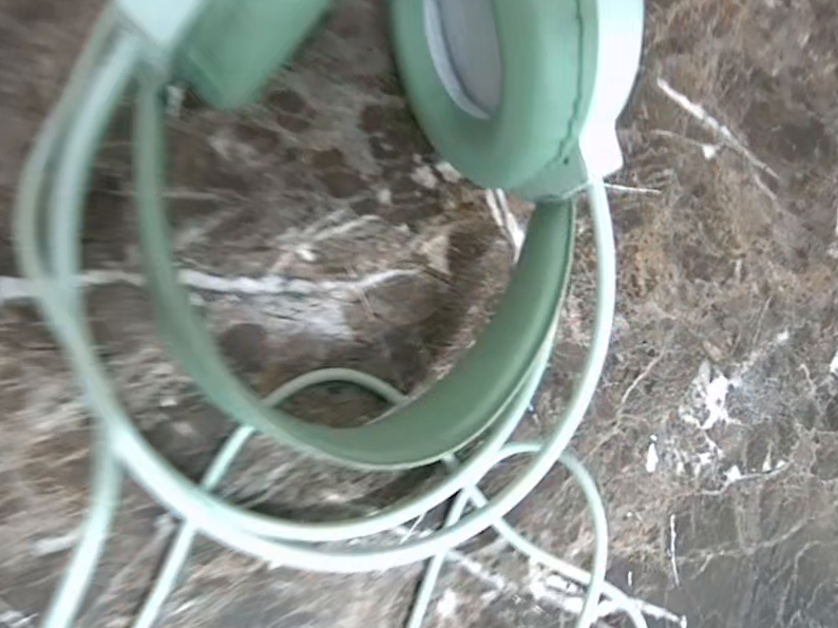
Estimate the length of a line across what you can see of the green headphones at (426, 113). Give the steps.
Real size ~ 15.9 cm
Edges: (103, 21), (615, 167)
Size in the image = sqrt((615 - 103)**2 + (167 - 21)**2) = 532 px
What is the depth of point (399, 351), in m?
0.270
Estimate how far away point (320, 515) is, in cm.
25.1
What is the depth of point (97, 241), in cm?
23.2
